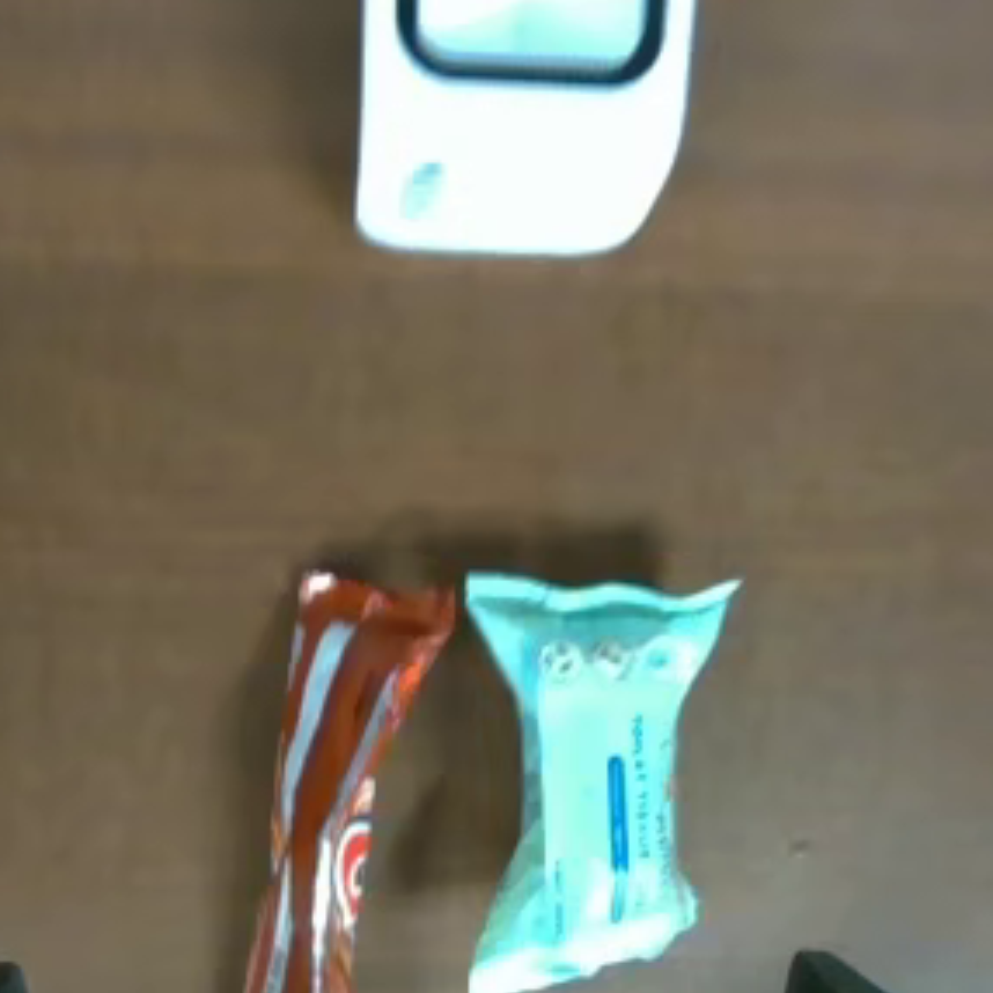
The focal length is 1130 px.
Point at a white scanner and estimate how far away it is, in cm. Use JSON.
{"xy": [519, 154], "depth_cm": 31.3}
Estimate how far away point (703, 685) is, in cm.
37.1
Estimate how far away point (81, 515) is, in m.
0.355
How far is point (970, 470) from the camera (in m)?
0.382
